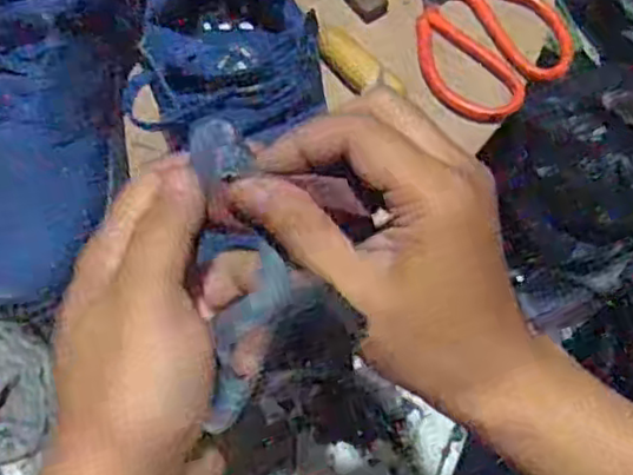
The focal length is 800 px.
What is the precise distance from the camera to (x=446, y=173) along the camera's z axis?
0.976ft

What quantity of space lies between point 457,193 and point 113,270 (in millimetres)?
128

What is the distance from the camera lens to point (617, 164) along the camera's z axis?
726 mm

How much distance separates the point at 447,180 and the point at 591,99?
1.603ft

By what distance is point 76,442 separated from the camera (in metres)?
0.281

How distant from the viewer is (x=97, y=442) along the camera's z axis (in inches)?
10.95

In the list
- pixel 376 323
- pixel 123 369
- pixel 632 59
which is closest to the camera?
pixel 123 369

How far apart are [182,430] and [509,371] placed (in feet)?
0.414

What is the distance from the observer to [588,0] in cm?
82.4

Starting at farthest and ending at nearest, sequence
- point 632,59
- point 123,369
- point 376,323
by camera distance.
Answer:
point 632,59, point 376,323, point 123,369

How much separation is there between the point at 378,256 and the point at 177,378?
0.281ft

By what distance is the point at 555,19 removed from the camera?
1.793 feet

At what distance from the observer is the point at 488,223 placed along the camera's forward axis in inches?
12.09

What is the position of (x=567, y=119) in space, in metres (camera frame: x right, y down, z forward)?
(0.241, -0.113, 0.745)

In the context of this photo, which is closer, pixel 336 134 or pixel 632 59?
pixel 336 134

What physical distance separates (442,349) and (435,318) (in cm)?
1.3

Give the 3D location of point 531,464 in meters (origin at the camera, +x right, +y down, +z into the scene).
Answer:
(0.084, 0.089, 0.315)

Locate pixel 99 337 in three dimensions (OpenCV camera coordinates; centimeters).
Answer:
(-7.2, 3.3, 27.9)

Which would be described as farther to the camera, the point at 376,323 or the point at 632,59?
the point at 632,59

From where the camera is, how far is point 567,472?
31.3 centimetres

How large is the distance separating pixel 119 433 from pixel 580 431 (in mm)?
172

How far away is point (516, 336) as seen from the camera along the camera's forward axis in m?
0.316

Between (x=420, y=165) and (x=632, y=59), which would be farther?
(x=632, y=59)
